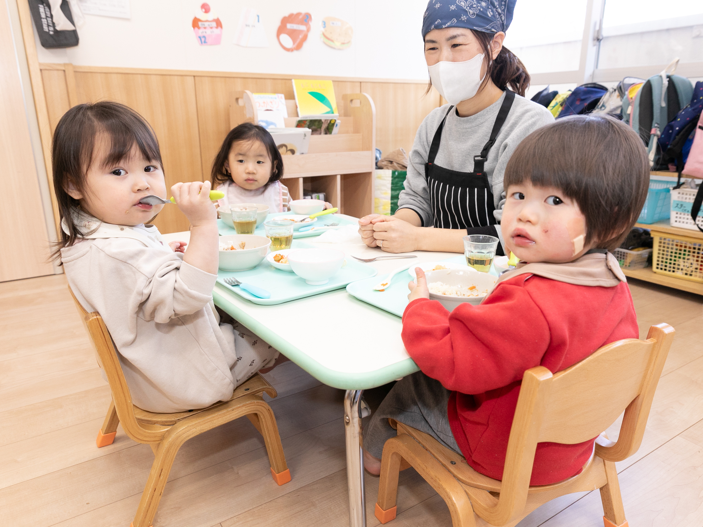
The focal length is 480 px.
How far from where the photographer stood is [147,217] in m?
0.94

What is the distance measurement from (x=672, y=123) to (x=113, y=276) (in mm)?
2554

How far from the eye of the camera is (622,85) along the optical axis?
8.69ft

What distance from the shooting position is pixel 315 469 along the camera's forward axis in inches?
50.5

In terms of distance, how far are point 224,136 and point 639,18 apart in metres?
2.70

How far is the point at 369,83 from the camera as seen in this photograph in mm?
3457

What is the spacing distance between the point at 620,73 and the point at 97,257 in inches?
134

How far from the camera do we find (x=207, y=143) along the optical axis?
2930 millimetres

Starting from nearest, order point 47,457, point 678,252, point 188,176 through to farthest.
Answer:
1. point 47,457
2. point 678,252
3. point 188,176

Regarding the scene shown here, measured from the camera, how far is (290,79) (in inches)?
122

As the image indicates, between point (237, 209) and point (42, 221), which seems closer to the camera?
point (237, 209)

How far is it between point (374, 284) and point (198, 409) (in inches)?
18.4

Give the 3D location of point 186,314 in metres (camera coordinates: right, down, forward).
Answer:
(-0.31, 0.10, 0.93)

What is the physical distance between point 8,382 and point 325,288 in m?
1.40

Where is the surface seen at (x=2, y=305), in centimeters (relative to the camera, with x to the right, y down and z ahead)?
(-168, 20, 235)

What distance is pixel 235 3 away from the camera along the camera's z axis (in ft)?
9.29

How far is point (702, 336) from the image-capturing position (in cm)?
200

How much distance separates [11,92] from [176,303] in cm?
232

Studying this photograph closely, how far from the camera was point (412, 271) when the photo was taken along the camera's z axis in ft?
3.31

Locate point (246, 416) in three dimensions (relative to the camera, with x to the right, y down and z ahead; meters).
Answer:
(-0.33, 0.49, 1.54)

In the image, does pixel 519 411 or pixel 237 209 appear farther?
pixel 237 209

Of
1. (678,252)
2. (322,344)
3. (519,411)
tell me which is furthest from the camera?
(678,252)

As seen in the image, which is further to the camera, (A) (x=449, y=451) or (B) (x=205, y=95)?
(B) (x=205, y=95)
